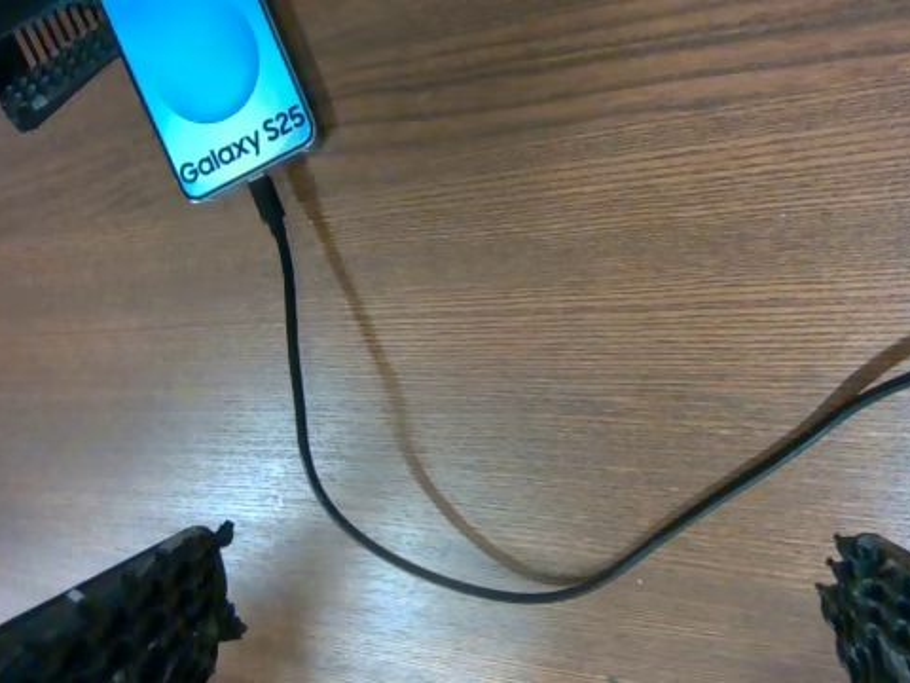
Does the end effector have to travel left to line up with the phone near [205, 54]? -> Yes
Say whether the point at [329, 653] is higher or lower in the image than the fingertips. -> Lower
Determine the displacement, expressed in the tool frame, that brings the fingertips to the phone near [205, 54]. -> Left 5.0 in, then up 2.9 in, then forward 7.8 in
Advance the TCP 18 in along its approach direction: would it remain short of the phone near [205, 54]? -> No
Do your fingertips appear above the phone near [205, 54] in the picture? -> No
